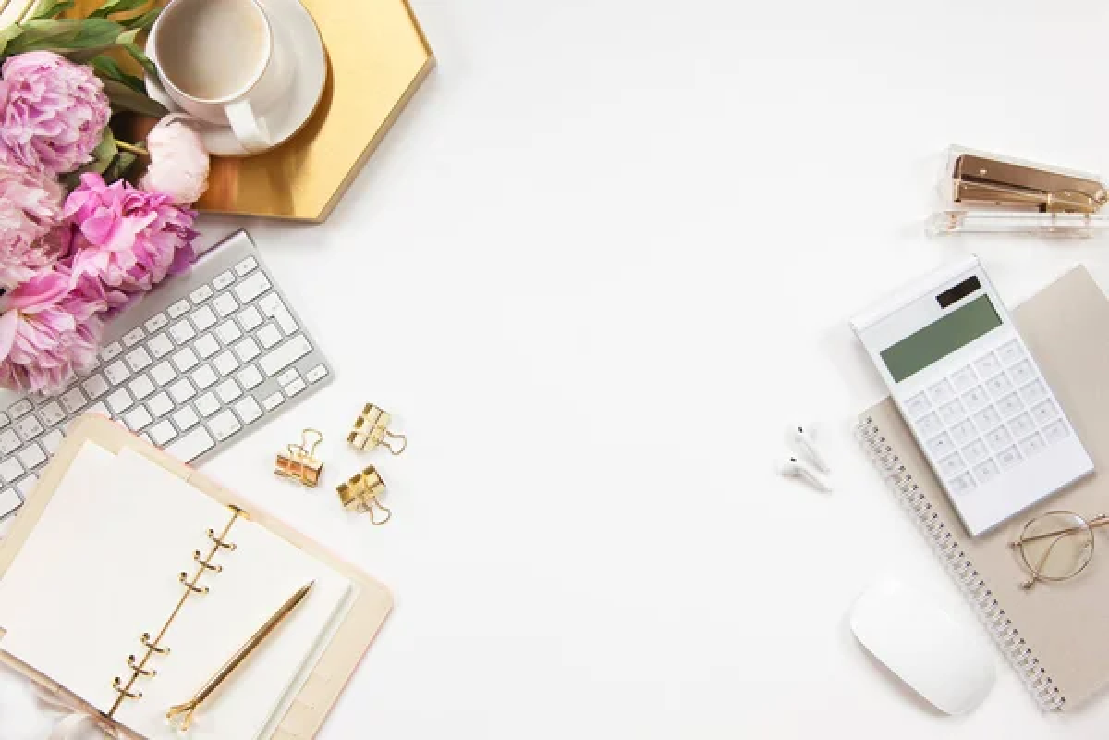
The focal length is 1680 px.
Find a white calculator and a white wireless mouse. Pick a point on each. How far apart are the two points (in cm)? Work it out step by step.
White calculator: pixel (971, 394), depth ≈ 119.9 cm
White wireless mouse: pixel (923, 646), depth ≈ 119.1 cm
Offset across the image ≈ 18.2 cm
Depth offset = 119.9 − 119.1 = 0.8 cm
Distance = √(offset across the image² + depth offset²) = √(18.2² + 0.8²) = 18.2 cm
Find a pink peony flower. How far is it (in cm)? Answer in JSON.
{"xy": [126, 235], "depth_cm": 113.6}
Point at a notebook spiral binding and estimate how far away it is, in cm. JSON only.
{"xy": [960, 565], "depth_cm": 121.4}
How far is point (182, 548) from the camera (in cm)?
120.7
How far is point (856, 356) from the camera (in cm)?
122.3
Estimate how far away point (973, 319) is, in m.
1.196
